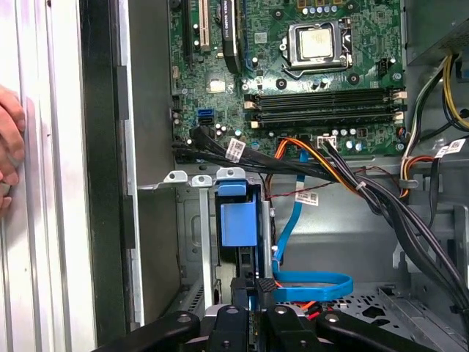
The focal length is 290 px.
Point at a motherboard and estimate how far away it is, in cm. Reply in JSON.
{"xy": [305, 70], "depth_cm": 30.8}
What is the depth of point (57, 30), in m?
0.358
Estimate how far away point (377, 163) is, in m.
0.312
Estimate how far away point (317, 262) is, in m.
0.329
